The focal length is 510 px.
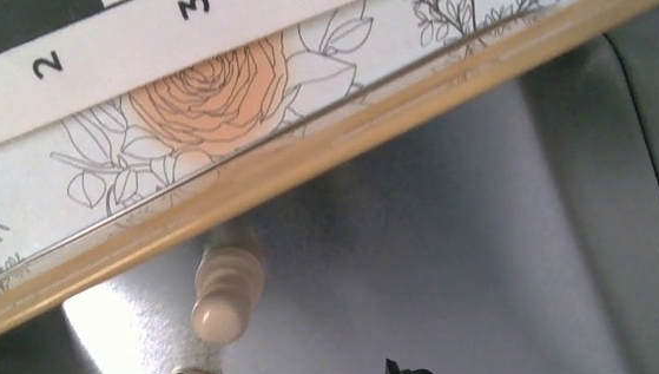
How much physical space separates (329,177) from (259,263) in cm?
2.8

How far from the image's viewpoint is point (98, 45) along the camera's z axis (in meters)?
0.11

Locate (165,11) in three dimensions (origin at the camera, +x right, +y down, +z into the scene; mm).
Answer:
(-37, -40, 114)

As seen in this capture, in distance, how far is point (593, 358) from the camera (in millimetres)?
142

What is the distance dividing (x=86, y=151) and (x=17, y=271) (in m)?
0.04

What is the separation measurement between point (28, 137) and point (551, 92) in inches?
4.96

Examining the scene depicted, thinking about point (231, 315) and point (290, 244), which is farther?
point (290, 244)

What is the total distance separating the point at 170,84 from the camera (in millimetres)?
118

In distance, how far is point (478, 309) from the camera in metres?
0.14

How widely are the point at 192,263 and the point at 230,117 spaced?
3.8 cm

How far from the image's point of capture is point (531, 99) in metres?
0.13

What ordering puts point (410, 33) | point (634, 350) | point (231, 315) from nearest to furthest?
point (231, 315) → point (410, 33) → point (634, 350)

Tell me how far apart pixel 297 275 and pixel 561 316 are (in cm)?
7.2

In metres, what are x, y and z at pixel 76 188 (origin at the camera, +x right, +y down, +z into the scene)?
(-0.063, 0.000, 0.122)

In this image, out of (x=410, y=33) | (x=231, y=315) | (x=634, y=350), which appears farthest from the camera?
(x=634, y=350)

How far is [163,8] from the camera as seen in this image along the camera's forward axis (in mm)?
114

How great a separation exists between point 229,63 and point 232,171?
0.03m

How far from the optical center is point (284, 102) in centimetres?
12.2

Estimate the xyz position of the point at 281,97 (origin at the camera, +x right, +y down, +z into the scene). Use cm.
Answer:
(-1.2, -2.1, 12.1)

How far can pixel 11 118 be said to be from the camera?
11.5cm

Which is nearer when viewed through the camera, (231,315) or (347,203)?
(231,315)

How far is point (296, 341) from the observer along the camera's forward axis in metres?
0.13

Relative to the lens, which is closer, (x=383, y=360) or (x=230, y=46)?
(x=230, y=46)
